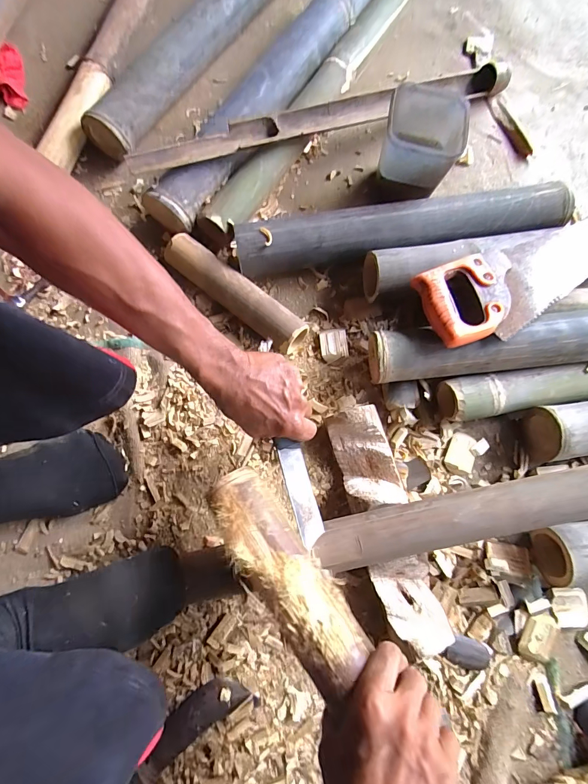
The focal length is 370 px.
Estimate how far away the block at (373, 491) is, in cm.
48.3
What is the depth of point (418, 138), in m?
0.519
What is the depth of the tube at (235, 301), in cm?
55.3
